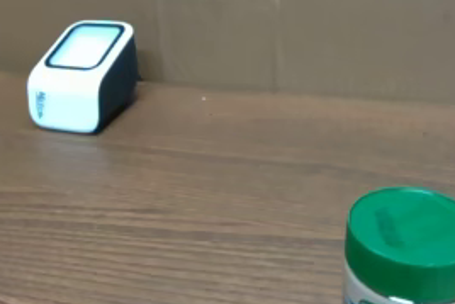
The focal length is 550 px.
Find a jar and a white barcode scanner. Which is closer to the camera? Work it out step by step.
Jar: pixel (415, 238), depth ≈ 26.7 cm
White barcode scanner: pixel (82, 78), depth ≈ 57.0 cm
Comparison: 26.7 < 57.0
Closer: jar
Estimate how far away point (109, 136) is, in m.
0.578
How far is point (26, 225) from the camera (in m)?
0.443
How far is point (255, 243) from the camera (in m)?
0.402
